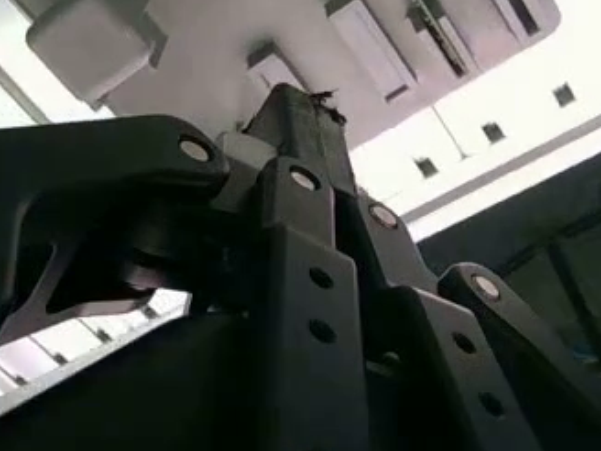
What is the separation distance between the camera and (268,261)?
9.4 cm

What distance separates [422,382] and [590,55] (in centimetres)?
32.3

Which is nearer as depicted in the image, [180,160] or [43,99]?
[180,160]

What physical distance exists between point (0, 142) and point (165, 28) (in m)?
0.272

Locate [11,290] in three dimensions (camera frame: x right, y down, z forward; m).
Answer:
(-0.030, 0.007, 0.073)

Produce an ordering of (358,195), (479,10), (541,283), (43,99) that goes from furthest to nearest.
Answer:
(541,283), (43,99), (479,10), (358,195)

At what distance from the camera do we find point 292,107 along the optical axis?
0.157 m

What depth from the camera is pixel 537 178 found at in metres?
0.409

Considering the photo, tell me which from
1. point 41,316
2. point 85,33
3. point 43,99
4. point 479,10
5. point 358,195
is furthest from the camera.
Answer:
point 43,99

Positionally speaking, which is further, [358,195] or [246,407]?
[358,195]

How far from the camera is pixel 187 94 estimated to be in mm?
368

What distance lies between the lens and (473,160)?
0.404 m

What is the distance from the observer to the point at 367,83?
1.198ft

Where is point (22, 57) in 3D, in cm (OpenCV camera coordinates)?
(-14.4, -8.7, 36.1)

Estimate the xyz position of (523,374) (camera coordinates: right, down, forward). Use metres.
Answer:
(0.032, 0.022, 0.111)

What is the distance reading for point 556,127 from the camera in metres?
0.392

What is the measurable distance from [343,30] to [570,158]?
0.151m

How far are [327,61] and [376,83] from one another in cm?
2.7

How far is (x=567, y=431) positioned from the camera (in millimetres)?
105

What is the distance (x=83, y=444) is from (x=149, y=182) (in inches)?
1.72

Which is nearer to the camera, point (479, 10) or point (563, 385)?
point (563, 385)

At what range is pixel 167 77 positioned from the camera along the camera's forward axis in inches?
14.25

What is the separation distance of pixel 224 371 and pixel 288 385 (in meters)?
0.012
